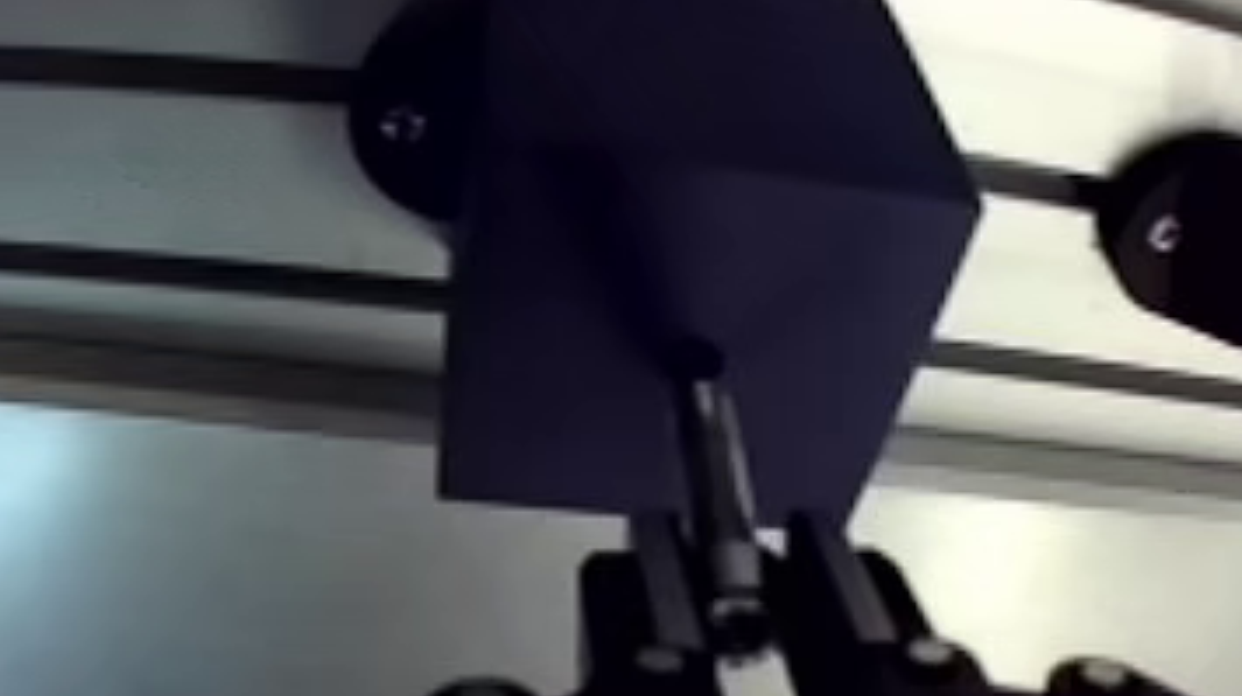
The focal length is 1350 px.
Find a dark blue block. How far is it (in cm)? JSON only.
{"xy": [683, 187], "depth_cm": 18.8}
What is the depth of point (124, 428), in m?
0.30
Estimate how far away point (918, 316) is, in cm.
20.1
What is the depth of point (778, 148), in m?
0.19
